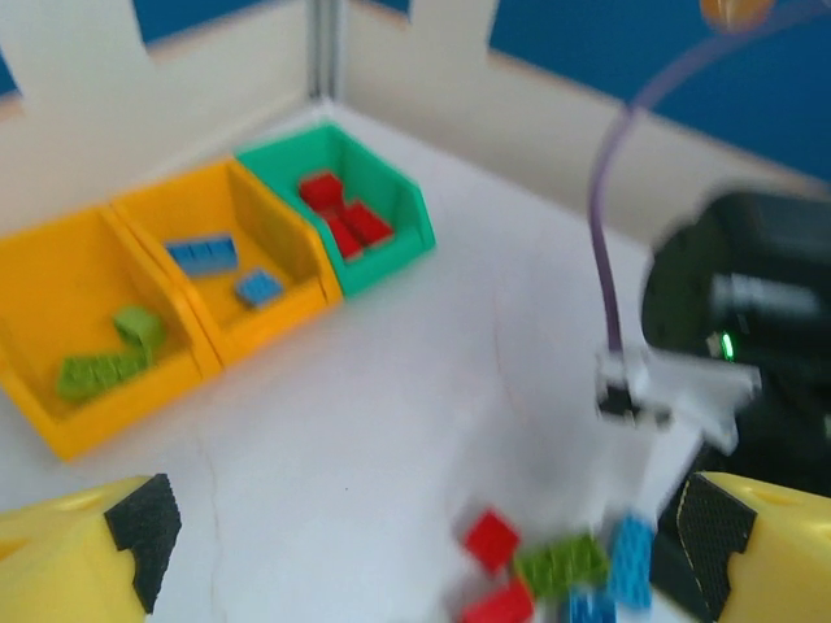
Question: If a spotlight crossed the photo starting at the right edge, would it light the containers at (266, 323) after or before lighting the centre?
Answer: after

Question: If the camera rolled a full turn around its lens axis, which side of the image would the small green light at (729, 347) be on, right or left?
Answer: right

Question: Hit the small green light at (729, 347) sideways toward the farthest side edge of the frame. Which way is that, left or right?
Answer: left

